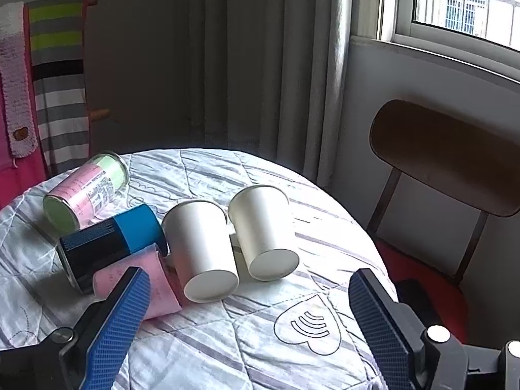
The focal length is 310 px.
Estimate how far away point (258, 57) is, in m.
1.007
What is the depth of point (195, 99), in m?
1.304
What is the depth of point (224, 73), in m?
1.152
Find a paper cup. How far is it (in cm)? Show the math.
Location: (260, 216)
Endpoints: (252, 186), (279, 277)
Size in the image = sqrt((279 - 252)^2 + (277 - 186)^2) = 95 px
Actual size: about 9.9 cm
Distance from the camera = focal length * actual size / size in the image = 310 * 9.9 / 95 = 32.3 cm
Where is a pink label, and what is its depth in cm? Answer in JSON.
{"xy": [86, 190], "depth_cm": 35.8}
